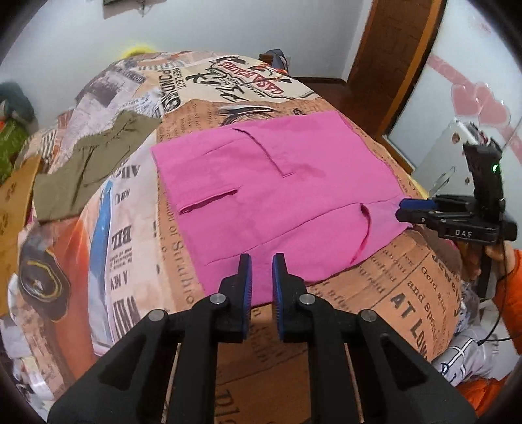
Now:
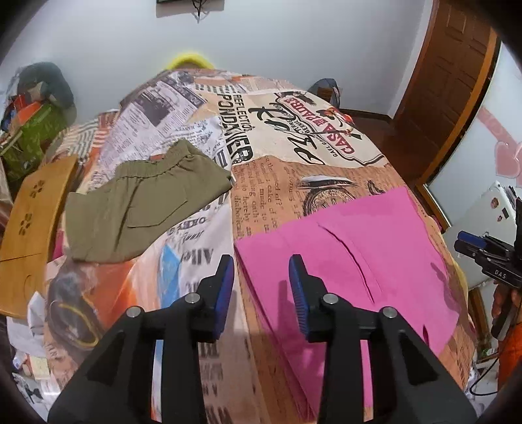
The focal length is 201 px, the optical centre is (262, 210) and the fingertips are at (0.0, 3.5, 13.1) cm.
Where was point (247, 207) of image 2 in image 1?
[170, 133]
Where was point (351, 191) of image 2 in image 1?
[273, 115]
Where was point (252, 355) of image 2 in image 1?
[158, 232]
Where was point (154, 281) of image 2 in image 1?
[97, 209]
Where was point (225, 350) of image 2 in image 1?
[137, 233]
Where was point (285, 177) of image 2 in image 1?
[205, 109]
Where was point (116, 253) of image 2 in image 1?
[74, 207]
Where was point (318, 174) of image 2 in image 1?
[237, 104]
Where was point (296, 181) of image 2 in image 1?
[214, 110]
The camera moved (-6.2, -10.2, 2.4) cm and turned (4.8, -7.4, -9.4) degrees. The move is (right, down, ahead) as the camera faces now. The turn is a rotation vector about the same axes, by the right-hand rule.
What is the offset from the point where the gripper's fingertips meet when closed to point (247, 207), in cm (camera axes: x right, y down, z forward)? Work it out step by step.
In image 1: (170, 133)
Lens distortion: too large to triangulate
Depth by eye ≈ 24.9 cm
Right of the camera = (x − centre x) × depth ÷ focal length = (247 − 262) × 24.9 ÷ 201 = -1.9 cm
Down from the camera = (y − centre y) × depth ÷ focal length = (207 − 210) × 24.9 ÷ 201 = -0.4 cm
From the fingertips = (right, down, depth) − fingertips = (-1.9, -0.4, 24.9) − (0.0, 3.5, 13.1) = (-1.9, -3.9, 11.8) cm
Between the fingers? no
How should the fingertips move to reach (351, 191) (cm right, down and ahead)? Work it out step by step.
In image 1: (273, 115)
Lens distortion: too large to triangulate
Depth by eye ≈ 31.6 cm
Right of the camera ≈ 15.1 cm
Down from the camera ≈ -3.1 cm
From the fingertips = (right, down, depth) − fingertips = (15.1, -3.1, 31.6) − (0.0, 3.5, 13.1) = (15.1, -6.6, 18.5) cm
Between the fingers? no
